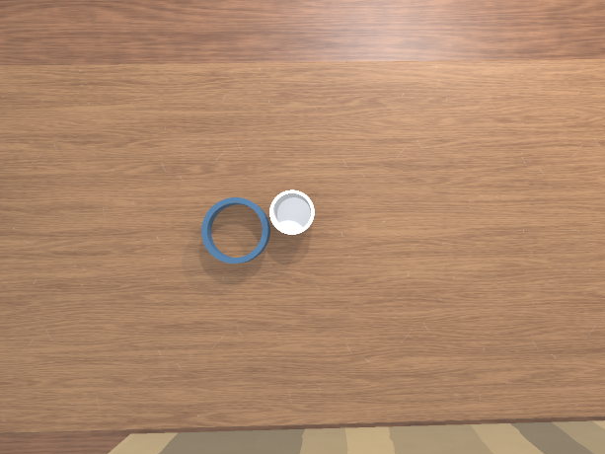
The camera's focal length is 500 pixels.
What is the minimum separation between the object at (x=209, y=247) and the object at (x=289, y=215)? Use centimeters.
0.7 centimeters

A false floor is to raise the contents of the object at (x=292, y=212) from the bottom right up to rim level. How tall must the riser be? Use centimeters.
3.1 centimeters

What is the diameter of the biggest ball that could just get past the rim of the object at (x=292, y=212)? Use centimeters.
5.3 centimeters

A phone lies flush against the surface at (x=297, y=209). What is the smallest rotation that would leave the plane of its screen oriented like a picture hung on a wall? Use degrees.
90 deg

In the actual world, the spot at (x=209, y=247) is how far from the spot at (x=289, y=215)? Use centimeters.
11.8 centimeters

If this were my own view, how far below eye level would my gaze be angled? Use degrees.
85 deg

